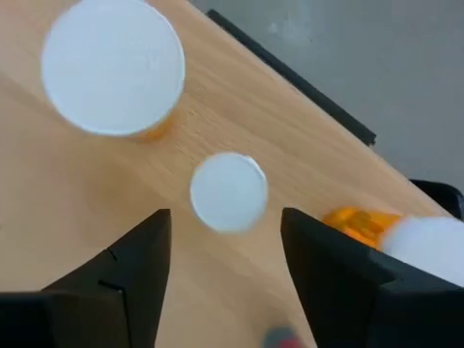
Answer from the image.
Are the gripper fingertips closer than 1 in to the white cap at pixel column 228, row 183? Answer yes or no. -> yes
